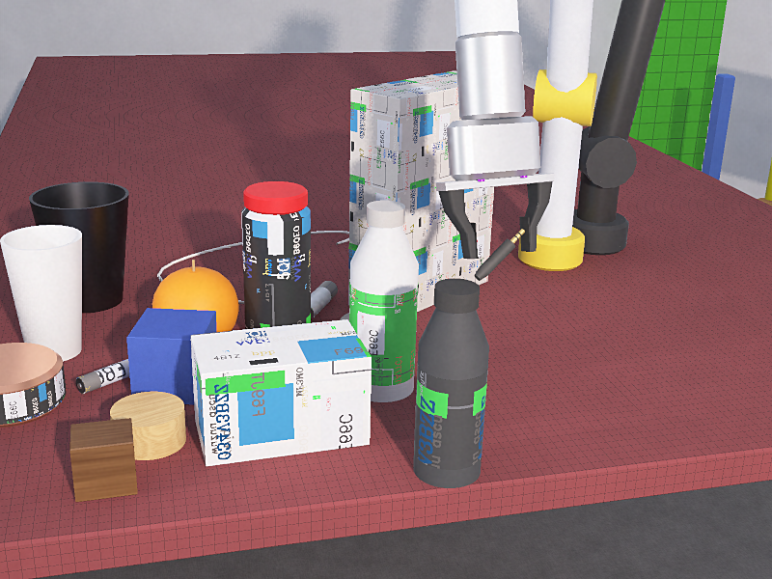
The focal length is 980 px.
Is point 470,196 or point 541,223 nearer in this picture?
point 470,196

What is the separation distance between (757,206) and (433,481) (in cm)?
83.4

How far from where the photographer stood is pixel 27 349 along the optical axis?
787mm

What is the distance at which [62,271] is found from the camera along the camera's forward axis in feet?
2.664

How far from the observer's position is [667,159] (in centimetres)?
155.3

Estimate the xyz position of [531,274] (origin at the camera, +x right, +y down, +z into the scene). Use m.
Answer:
(0.159, -0.016, 1.068)

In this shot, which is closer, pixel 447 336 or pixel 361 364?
pixel 447 336

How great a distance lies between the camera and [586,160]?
109.1 cm

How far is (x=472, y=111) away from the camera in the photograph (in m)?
0.660

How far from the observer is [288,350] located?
707 millimetres

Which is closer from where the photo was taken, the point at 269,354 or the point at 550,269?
the point at 269,354

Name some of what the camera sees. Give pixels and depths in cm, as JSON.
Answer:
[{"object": "jar", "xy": [276, 255], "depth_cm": 84.4}, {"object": "block", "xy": [166, 350], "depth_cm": 76.3}]

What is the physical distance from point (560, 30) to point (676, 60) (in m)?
2.435

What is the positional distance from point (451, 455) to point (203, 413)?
0.175 meters

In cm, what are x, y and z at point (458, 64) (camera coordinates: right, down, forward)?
(5.0, -15.3, 66.5)

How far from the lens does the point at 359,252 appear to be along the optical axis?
0.764m

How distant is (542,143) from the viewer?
3.456 feet

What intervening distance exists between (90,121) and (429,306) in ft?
3.168
